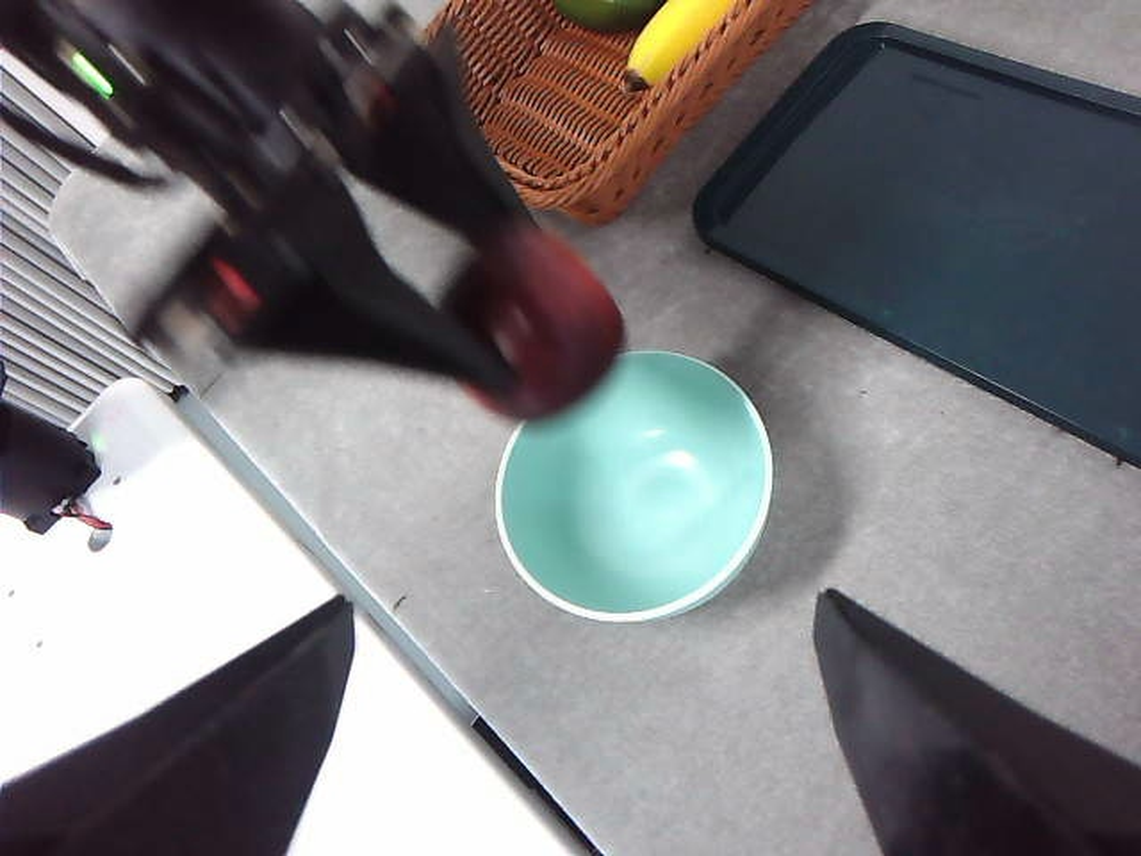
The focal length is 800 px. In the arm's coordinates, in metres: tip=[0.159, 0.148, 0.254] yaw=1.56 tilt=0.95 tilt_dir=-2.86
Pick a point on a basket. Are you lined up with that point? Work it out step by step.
Basket: pixel (573, 109)
Spot straight below the gripper: (807, 786)
Offset right in the image ≈ -0.088 m
Offset up in the image ≈ 0.391 m
Image right, in the arm's axes = (cos(yaw), sin(yaw)) = (cos(1.56), sin(1.56)) = (0.011, 1.000)
Image up, in the arm's axes = (-sin(yaw), cos(yaw)) = (-1.000, 0.011)
Move = offset right * image right + offset up * image up = -0.088 * (0.011, 1.000) + 0.391 * (-1.000, 0.011) = (-0.392, -0.084) m
New position = tip + move = (0.159, 0.148) + (-0.392, -0.084) = (-0.233, 0.064) m
Distance to move = sqrt((-0.392)^2 + (-0.084)^2) = 0.401 m
Lined up (within 0.02 m)? 0.401 >= 0.02, so no
